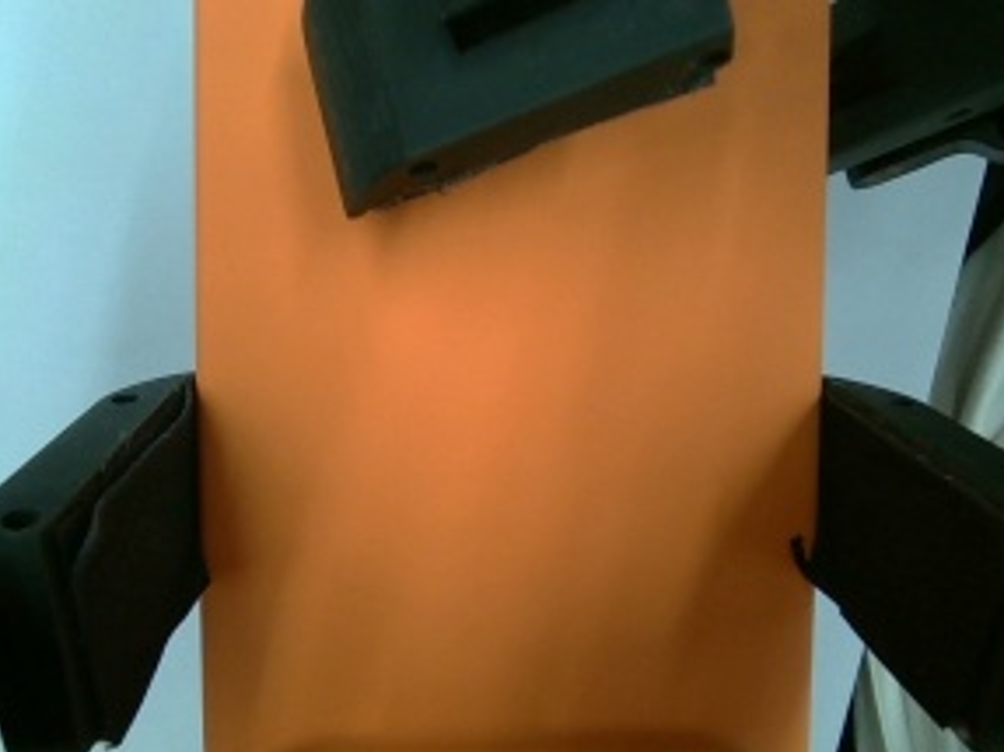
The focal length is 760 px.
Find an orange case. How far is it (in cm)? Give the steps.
Position in the image: (508, 358)
Opposite edges: (204, 419), (813, 419)
Span in pixels = 813 − 204 = 609 px
Physical span ≈ 6.8 cm
Distance from the camera = focal length × physical span / span in pixels = 760 × 6.8 / 609 = 8.5 cm
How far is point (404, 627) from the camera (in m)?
0.085
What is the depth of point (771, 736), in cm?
8.9
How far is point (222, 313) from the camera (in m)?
0.083
